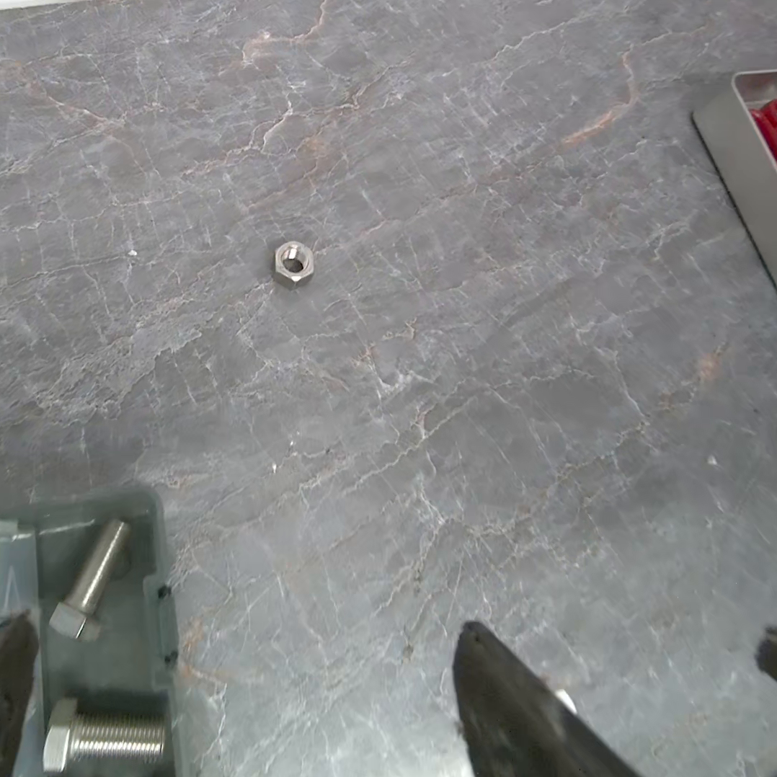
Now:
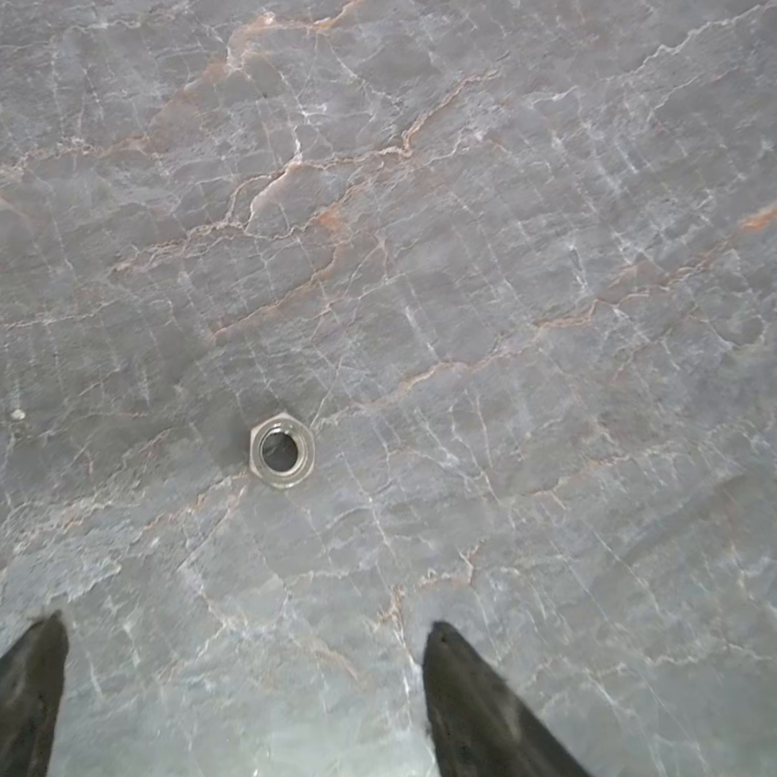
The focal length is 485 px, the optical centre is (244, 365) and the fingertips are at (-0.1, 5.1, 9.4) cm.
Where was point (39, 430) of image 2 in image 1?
[146, 261]
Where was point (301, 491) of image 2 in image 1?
[307, 290]
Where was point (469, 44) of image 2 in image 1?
[389, 47]
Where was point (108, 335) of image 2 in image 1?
[183, 209]
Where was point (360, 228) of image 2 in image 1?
[331, 148]
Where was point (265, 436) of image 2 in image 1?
[283, 253]
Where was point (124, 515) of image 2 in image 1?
[201, 306]
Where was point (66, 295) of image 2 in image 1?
[156, 188]
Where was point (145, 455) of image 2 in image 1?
[211, 273]
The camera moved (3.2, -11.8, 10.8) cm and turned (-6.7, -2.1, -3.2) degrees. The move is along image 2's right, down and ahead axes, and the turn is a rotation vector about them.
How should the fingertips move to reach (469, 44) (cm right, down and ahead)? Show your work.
Same point in image 1: (389, 47)
Lens distortion: small, but non-square pixels can throw off triangulation
Depth by eye ≈ 22.2 cm
Right of the camera ≈ 10.3 cm
Down from the camera ≈ -13.8 cm
Offset = (right, down, depth) - fingertips = (10.3, -13.8, 22.2) - (-0.1, 5.1, 9.4) = (10.4, -18.9, 12.8) cm
Between the fingers? no
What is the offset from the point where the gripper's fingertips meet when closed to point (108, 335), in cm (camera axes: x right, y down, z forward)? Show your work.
Same point in image 1: (183, 209)
Lens distortion: small, but non-square pixels can throw off triangulation
Depth by eye ≈ 18.7 cm
Right of the camera = (x - centre x) × depth / focal length = (108 - 244) × 18.7 / 485 = -5.2 cm
Down from the camera = (y - centre y) × depth / focal length = (335 - 365) × 18.7 / 485 = -1.2 cm
Offset = (right, down, depth) - fingertips = (-5.2, -1.2, 18.7) - (-0.1, 5.1, 9.4) = (-5.1, -6.3, 9.3) cm
Between the fingers? no
